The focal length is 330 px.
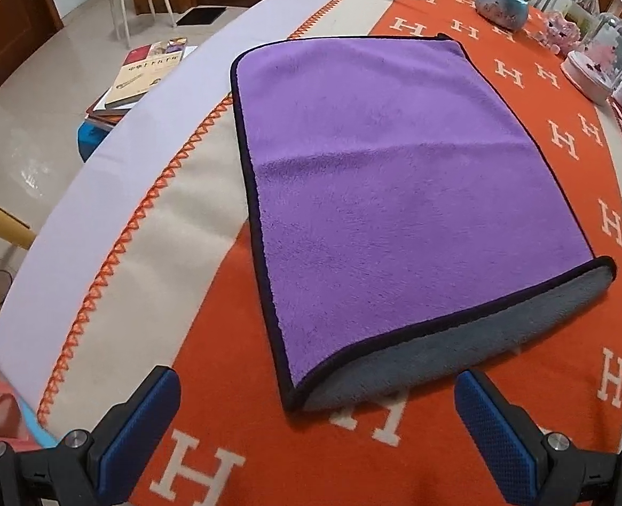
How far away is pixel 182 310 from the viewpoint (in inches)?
7.46

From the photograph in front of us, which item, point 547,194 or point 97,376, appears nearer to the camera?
point 97,376

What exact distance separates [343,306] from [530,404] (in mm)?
155

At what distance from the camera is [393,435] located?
0.546 feet

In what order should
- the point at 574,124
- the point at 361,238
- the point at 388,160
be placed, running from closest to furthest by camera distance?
the point at 361,238, the point at 388,160, the point at 574,124

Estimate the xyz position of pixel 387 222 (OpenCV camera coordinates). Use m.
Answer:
(0.052, -0.021, 0.218)

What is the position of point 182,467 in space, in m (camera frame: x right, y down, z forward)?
(-0.076, 0.123, 0.150)

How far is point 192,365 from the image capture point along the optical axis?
0.579ft

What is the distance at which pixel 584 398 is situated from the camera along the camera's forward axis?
176 mm

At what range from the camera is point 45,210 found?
3.494 ft

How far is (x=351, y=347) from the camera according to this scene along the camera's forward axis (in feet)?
0.51

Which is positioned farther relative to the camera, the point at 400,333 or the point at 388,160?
the point at 388,160

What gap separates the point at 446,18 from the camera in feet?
1.28

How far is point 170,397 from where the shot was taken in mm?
97

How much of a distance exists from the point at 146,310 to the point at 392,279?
0.16 metres

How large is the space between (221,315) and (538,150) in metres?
0.34

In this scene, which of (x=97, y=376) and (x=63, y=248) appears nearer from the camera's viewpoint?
(x=97, y=376)

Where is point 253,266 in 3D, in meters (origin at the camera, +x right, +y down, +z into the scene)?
(-0.036, 0.008, 0.203)

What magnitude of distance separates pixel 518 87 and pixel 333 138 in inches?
11.59

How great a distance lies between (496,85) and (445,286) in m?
0.29

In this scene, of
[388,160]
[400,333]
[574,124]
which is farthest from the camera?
[574,124]

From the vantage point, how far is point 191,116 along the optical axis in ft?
0.84

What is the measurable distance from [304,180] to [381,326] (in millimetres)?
112
